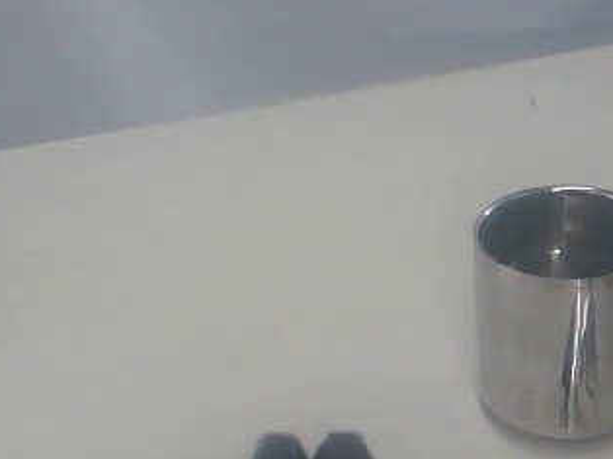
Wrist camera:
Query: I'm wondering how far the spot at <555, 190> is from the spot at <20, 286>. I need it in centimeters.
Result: 28.8
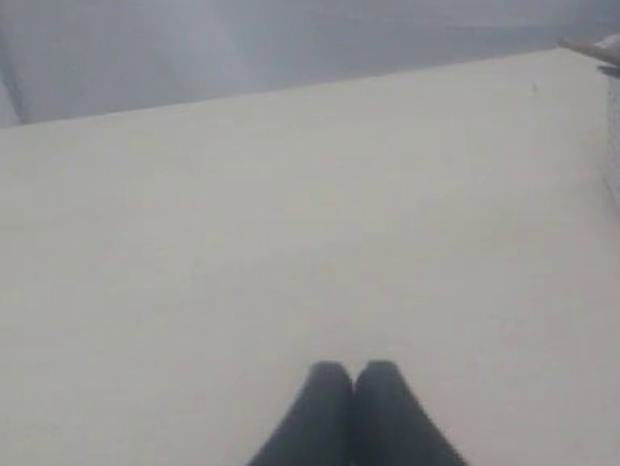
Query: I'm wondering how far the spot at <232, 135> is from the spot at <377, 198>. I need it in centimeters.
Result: 15.5
